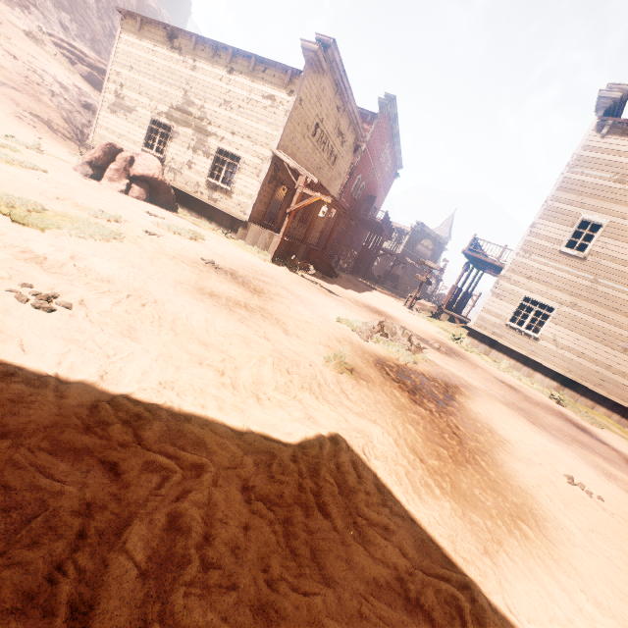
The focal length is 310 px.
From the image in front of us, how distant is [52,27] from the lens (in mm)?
34562

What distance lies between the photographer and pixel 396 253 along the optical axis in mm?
40062

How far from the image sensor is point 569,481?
4.62 metres

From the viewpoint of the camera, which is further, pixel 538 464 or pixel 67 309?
pixel 538 464

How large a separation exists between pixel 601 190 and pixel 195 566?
18453 millimetres

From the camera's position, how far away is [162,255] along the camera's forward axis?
6.57 meters

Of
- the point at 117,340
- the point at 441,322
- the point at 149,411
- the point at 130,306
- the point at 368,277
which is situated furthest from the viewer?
the point at 368,277

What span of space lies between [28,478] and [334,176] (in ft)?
69.8

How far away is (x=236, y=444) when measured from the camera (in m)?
2.41

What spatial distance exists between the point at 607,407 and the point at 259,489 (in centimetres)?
1650

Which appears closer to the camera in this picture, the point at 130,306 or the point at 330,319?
the point at 130,306

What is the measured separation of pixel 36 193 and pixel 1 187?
722 mm

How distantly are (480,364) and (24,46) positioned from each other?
38.7 meters

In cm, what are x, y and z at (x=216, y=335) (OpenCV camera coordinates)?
(-125, 27, 401)

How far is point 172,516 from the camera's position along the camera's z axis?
1.71 metres

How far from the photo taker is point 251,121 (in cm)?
1342

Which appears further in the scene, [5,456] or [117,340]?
[117,340]

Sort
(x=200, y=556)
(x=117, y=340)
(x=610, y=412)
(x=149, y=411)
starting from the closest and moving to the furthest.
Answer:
(x=200, y=556), (x=149, y=411), (x=117, y=340), (x=610, y=412)

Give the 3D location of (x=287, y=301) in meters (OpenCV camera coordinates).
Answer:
(-0.63, -0.30, 7.65)

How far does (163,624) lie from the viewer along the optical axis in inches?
51.1

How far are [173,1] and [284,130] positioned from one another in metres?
96.7

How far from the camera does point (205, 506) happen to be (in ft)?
5.98

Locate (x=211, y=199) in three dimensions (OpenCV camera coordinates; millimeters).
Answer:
(-4694, -5233, 14375)
